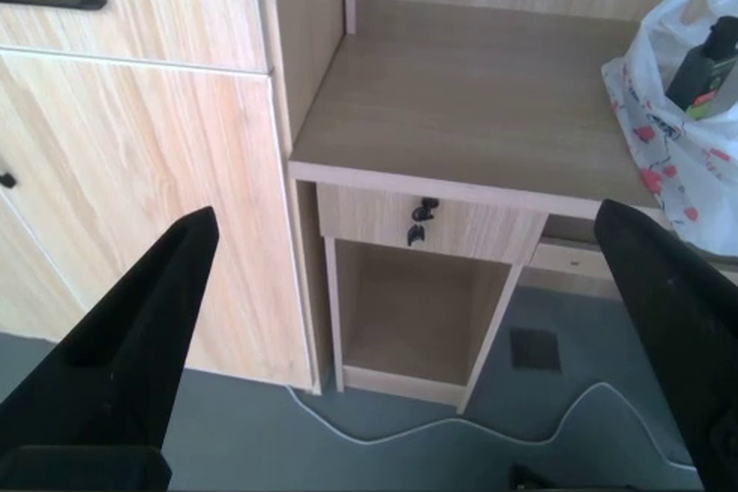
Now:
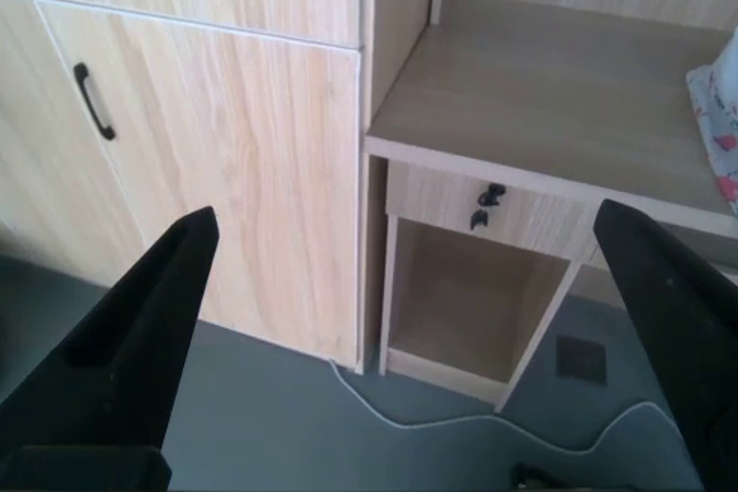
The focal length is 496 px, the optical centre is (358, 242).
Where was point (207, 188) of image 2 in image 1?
[129, 227]
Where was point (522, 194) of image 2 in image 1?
[456, 205]
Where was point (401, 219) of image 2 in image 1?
[337, 240]
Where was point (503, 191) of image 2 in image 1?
[436, 204]
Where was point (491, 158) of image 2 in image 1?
[420, 172]
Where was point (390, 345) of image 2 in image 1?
[345, 363]
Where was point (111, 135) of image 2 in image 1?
[11, 182]
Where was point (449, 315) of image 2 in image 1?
[401, 323]
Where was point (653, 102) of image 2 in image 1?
[573, 98]
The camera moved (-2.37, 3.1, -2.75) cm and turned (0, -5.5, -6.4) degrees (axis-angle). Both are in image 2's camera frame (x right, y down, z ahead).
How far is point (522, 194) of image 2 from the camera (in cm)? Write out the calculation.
Match in image 1: (456, 205)
Lens distortion: small
Without the rotation = (456, 205) rotated by (0, 5.5, 6.4) degrees = (510, 218)
Shift in y = 218 − 194 = 24 px
Pixels from centre = 218 − 242 = -24 px
Depth = (focal length × move down − pixels from centre × move ahead) / shift = (496 × 3.1 − (-24) × (-2.75)) / 24 = (1537.6 − 66) / 24 = 1471.6 / 24 = 61.3 cm
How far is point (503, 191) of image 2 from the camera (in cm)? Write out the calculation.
Match in image 1: (436, 204)
Lens distortion: small
Without the rotation = (436, 204) rotated by (0, 5.5, 6.4) degrees = (489, 215)
Shift in y = 215 − 191 = 24 px
Pixels from centre = 215 − 242 = -27 px
Depth = (focal length × move down − pixels from centre × move ahead) / shift = (496 × 3.1 − (-27) × (-2.75)) / 24 = (1537.6 − 74.25) / 24 = 1463.35 / 24 = 61.0 cm
